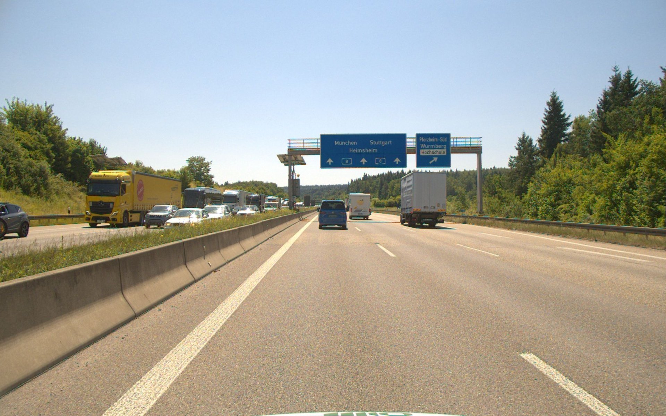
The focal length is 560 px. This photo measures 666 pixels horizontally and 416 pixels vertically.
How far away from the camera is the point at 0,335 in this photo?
15.3 feet

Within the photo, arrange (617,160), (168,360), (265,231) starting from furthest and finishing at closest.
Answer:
(617,160) → (265,231) → (168,360)

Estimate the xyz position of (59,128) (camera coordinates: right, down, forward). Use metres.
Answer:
(-30.62, -8.02, 61.58)

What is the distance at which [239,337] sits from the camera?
6.49 meters

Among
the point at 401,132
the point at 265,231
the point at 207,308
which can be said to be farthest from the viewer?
the point at 401,132

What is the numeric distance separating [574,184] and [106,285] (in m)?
43.5

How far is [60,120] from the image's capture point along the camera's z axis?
62.8m

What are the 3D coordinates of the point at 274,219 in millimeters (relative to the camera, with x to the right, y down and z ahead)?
(-3435, 756, 29946)

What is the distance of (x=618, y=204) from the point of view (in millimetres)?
34253

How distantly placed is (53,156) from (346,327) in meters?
58.9

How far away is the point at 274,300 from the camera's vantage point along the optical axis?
29.3 ft

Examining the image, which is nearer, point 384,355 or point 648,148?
point 384,355

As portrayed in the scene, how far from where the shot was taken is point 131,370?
5.11 metres

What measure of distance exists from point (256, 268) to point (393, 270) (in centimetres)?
324

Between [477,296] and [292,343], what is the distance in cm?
426

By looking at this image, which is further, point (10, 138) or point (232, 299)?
point (10, 138)

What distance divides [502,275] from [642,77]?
73516 millimetres

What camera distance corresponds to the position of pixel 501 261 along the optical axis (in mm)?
15202

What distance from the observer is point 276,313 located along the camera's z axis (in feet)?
25.6

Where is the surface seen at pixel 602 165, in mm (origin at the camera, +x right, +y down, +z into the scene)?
(18259, -2590, 38730)

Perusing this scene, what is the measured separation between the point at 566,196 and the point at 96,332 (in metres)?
42.2

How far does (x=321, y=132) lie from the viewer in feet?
197

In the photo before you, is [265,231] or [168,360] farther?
[265,231]
